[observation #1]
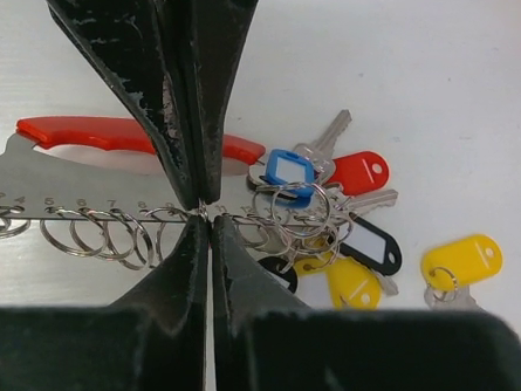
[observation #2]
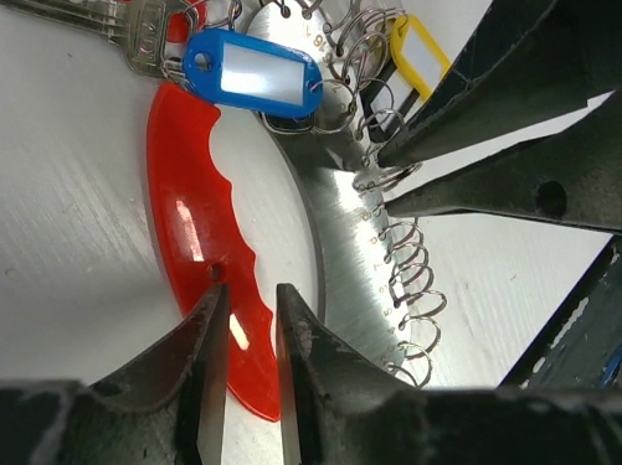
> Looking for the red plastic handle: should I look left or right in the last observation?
Left.
